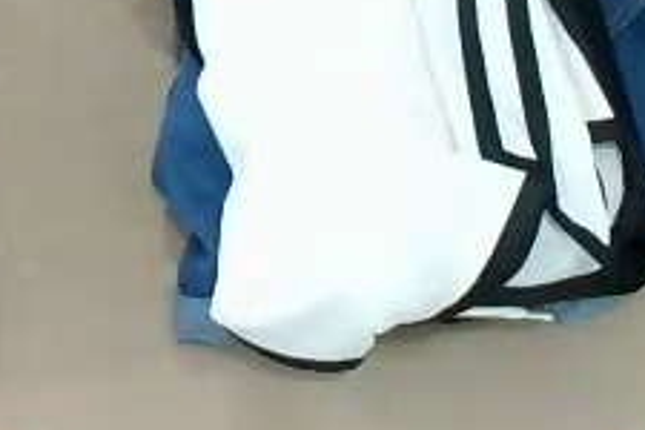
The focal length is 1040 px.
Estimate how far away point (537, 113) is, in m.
0.43
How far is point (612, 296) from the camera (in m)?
0.48
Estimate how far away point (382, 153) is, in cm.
40.1
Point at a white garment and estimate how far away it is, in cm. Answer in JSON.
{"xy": [362, 219], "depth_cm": 39.9}
